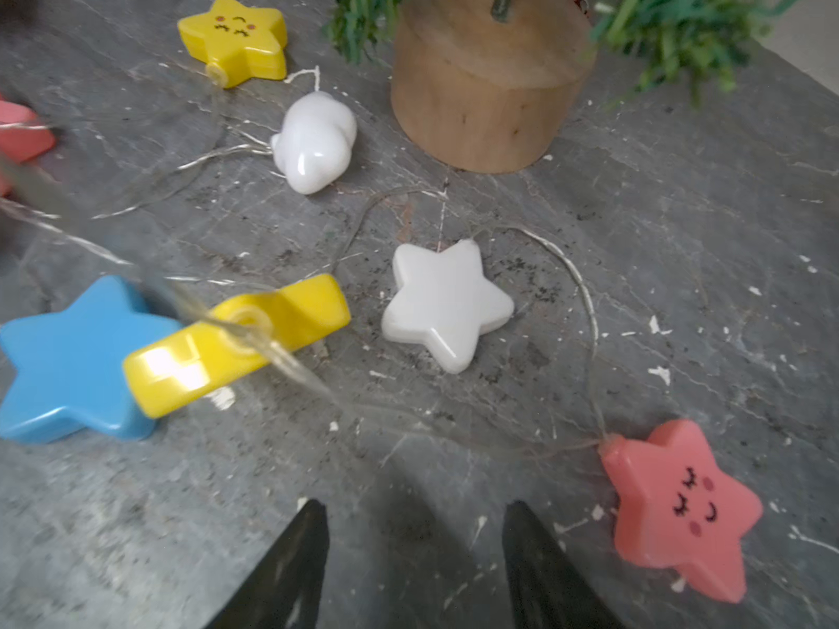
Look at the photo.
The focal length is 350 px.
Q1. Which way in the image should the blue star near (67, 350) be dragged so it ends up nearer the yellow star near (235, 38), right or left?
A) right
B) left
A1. A)

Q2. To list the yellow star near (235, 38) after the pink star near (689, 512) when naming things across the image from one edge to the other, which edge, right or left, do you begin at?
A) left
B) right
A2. B)

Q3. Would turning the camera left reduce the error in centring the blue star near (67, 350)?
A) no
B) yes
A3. B)

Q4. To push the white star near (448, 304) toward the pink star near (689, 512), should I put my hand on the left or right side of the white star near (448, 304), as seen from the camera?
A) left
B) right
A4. A)

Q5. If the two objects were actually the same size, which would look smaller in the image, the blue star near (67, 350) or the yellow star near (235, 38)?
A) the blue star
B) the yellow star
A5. B)

